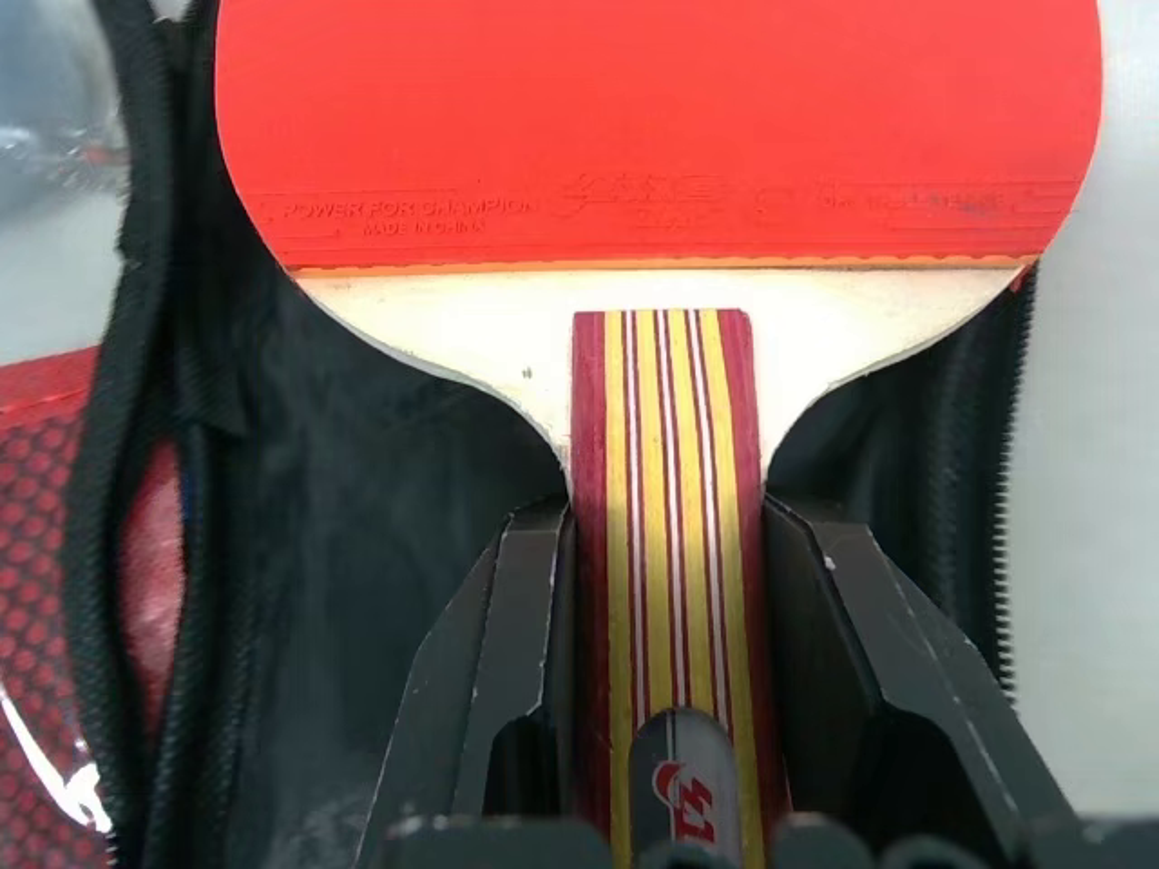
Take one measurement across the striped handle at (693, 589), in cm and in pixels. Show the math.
Physical size ≈ 2.1 cm
Edges: (583, 593), (761, 587)
Apparent size = √((761 - 583)² + (593 - 587)²) = 178 px
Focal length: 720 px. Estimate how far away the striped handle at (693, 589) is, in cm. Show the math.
Distance = focal length · physical size / apparent size = 720 · 2.1 / 178 = 8.5 cm
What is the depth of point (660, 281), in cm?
10.2
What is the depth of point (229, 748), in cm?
12.3
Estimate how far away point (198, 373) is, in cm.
14.1
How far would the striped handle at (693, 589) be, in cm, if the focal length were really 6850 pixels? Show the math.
Distance = focal length · physical size / apparent size = 6850 · 2.1 / 178 = 80.8 cm
